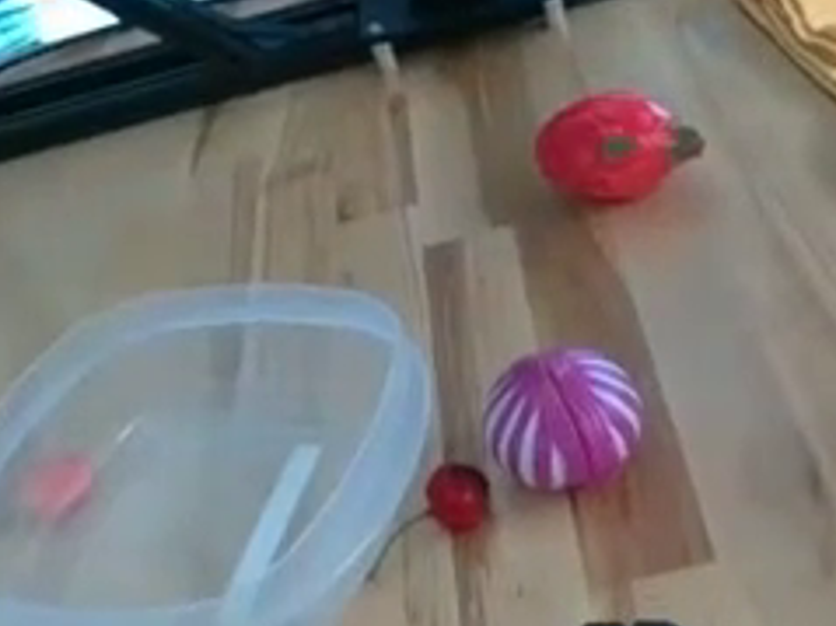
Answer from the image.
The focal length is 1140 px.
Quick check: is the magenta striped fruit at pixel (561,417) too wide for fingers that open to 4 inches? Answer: no
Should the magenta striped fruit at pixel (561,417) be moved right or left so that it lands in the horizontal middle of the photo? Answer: left
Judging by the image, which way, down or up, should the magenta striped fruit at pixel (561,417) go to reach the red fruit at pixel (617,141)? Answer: up
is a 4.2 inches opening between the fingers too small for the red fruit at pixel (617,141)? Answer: no
